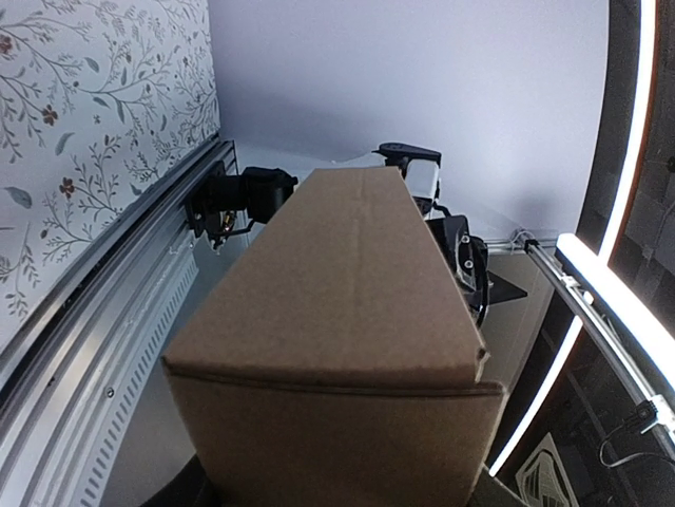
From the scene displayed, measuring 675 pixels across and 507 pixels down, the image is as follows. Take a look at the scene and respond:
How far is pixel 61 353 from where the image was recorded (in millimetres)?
223

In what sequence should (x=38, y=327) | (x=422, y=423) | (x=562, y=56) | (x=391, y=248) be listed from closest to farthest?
(x=422, y=423) → (x=391, y=248) → (x=38, y=327) → (x=562, y=56)

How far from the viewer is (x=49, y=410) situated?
0.195 m

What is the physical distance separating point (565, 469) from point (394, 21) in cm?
343.9

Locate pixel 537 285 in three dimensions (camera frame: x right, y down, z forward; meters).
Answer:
(1.691, 0.313, 2.660)

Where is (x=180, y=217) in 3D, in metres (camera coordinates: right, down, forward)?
(-0.222, -0.045, 0.488)

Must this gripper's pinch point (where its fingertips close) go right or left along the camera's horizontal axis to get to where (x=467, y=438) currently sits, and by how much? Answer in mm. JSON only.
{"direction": "right", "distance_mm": 21}

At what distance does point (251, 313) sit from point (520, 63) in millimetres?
852

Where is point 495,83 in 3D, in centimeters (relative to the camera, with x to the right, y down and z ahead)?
(35.6, -36.2, 68.6)

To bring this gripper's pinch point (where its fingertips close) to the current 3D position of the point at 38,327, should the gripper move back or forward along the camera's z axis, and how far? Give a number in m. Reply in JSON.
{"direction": "forward", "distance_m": 0.110}

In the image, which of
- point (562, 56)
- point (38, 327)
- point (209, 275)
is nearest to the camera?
point (38, 327)

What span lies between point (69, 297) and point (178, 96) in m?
0.347

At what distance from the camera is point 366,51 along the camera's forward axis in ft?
2.149

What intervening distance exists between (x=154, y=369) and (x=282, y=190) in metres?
0.327

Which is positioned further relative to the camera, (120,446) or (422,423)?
(120,446)

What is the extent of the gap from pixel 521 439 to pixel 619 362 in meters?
3.332

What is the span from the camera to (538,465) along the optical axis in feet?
8.436

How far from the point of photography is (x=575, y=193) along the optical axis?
0.812 meters

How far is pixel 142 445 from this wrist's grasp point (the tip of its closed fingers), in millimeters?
348

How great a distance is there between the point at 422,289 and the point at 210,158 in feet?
2.021

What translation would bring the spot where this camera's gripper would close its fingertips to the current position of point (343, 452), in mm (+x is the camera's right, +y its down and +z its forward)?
(1, -20, -41)

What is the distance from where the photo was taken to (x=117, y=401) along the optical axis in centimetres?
29.0

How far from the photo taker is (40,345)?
0.202 metres

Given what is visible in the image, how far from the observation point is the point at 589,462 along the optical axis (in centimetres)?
216.6

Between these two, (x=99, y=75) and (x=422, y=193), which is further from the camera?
(x=422, y=193)

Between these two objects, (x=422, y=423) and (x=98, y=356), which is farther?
(x=98, y=356)

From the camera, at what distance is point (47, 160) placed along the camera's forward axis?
0.216 m
